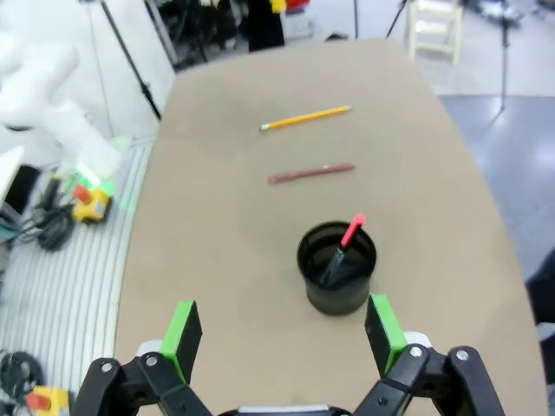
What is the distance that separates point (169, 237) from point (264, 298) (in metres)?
0.193

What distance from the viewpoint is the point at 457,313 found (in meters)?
0.348

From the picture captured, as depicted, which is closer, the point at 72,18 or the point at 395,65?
the point at 395,65

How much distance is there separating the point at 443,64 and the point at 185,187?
2472 millimetres

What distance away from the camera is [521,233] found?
50.82 inches

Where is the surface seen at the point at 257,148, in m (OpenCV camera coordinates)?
(-0.036, -0.120, 0.562)

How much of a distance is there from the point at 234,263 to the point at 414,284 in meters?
0.251

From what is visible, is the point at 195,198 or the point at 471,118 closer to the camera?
the point at 195,198

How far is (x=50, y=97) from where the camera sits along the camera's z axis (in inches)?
22.55

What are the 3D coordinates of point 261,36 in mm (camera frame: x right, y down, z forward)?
(-100, -1079, 1701)

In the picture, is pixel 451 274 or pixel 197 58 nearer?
pixel 451 274

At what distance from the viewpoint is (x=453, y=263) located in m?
0.383

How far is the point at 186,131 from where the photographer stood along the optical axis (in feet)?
2.064

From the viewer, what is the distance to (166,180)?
1.837 ft

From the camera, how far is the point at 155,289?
1.457 ft

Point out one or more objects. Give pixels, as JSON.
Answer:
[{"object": "holder", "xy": [341, 272]}]

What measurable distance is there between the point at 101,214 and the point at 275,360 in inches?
22.63

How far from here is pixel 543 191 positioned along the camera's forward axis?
4.525 ft
